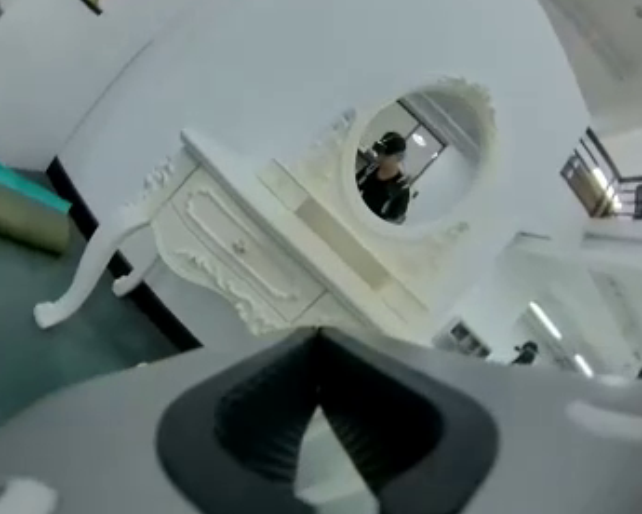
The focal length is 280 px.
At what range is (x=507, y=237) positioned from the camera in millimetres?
983

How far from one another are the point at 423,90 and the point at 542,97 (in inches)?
22.51

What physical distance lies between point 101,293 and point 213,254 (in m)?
0.663

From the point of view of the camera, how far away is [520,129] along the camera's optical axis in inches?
35.74

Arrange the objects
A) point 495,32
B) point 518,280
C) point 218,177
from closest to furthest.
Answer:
point 218,177 → point 495,32 → point 518,280

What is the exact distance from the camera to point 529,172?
3.093 feet

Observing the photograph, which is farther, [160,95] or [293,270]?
[160,95]

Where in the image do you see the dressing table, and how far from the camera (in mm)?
(268, 243), 573 mm

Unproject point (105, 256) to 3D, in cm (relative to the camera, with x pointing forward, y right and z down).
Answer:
(58.1, -51.7, 2.0)

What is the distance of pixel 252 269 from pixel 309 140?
539 mm

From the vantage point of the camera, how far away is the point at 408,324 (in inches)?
35.31

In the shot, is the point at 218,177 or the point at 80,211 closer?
the point at 218,177

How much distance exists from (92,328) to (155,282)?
0.973 ft

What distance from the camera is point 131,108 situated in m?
0.862

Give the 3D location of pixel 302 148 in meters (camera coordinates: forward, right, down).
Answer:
(0.905, -0.063, -0.371)

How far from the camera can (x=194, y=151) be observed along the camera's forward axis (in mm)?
523

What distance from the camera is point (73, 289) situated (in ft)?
1.954

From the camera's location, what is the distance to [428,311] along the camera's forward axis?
0.890 meters
